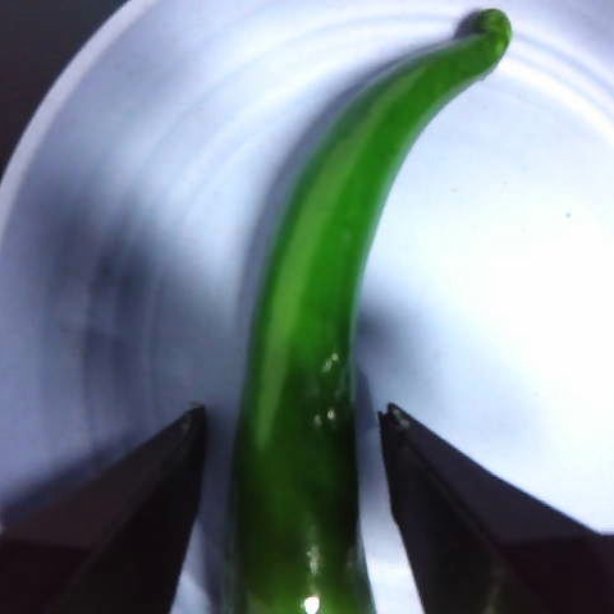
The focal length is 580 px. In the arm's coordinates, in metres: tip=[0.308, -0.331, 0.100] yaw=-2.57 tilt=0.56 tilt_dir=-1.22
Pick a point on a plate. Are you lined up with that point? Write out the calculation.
Plate: at (541, 320)
Spot straight below the gripper: (294, 425)
Gap right in the picture ≈ 0.077 m
Gap up in the picture ≈ 0.029 m
Picture right, in the arm's axes = (cos(yaw), sin(yaw)) = (cos(-2.57), sin(-2.57)) = (-0.841, -0.541)
Picture up, in the arm's axes = (-sin(yaw), cos(yaw)) = (0.541, -0.841)
Move = gap right × picture right + gap up × picture up = 0.077 × (-0.841, -0.541) + 0.029 × (0.541, -0.841) = (-0.049, -0.066) m
New position = tip + move = (0.308, -0.331) + (-0.049, -0.066) = (0.259, -0.397) m
Length of the move = √((-0.049)² + (-0.066)²) = 0.082 m
Lined up (within 0.02 m)? 0.082 ≥ 0.02, so no
